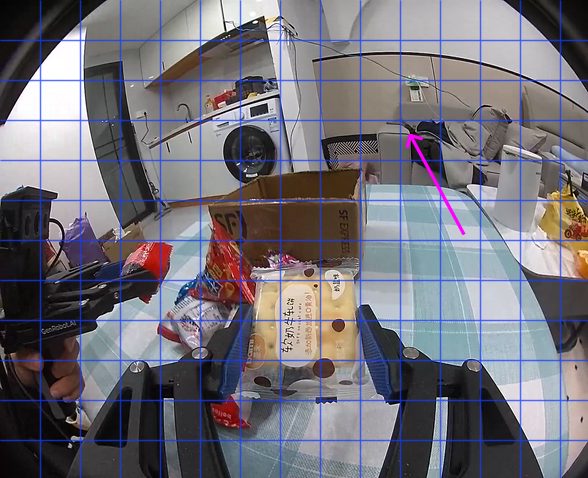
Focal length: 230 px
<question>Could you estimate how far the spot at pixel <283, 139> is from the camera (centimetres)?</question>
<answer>149.1 cm</answer>
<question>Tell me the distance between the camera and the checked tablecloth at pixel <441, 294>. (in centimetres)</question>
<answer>22.5 cm</answer>
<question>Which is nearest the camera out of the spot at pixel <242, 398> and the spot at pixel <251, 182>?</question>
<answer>the spot at pixel <242, 398></answer>
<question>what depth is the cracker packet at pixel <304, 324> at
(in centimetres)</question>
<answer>9.7 cm</answer>
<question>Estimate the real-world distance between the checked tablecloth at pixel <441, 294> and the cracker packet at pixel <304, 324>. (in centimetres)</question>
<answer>20.5 cm</answer>
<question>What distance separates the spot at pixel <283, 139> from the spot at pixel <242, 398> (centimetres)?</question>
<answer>164.4 cm</answer>
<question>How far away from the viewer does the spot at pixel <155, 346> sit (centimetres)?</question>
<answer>22.2 cm</answer>
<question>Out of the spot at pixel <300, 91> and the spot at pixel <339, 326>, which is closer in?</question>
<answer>the spot at pixel <339, 326></answer>
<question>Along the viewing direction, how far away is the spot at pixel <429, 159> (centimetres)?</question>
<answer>101.6 cm</answer>
